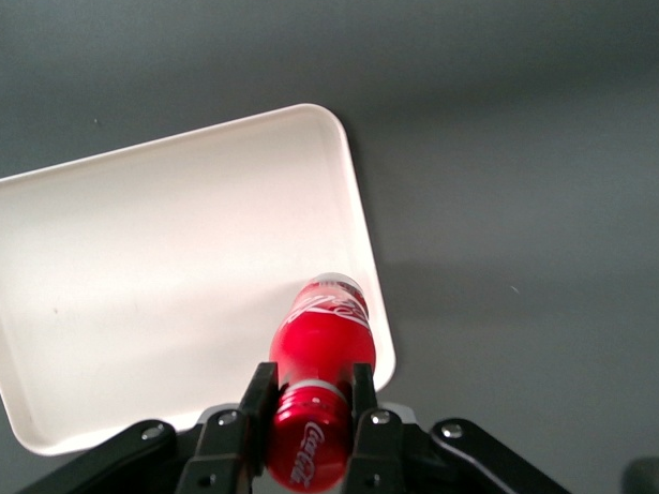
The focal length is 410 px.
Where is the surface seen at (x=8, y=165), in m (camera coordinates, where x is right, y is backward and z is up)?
(-0.290, -0.372, 0.074)

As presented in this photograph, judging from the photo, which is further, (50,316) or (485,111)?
(50,316)

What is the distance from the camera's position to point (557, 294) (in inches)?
14.43

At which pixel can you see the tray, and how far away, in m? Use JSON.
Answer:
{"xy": [158, 277], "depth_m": 0.379}

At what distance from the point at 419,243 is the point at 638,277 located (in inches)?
7.80

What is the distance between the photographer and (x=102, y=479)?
0.090 m

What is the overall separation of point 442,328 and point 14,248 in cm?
39.9

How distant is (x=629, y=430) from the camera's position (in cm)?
37.8

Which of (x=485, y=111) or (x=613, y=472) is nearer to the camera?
(x=485, y=111)

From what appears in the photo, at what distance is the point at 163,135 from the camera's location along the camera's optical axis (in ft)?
1.196

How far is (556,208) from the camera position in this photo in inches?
14.11

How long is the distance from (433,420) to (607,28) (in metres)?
0.375

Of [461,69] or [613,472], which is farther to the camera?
[613,472]

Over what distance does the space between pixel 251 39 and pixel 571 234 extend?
1.076 ft

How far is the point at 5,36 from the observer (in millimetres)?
361

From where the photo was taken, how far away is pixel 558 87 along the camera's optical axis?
1.139 ft

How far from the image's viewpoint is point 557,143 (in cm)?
35.2

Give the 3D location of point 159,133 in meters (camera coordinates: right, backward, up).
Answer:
(-0.151, -0.365, 0.101)
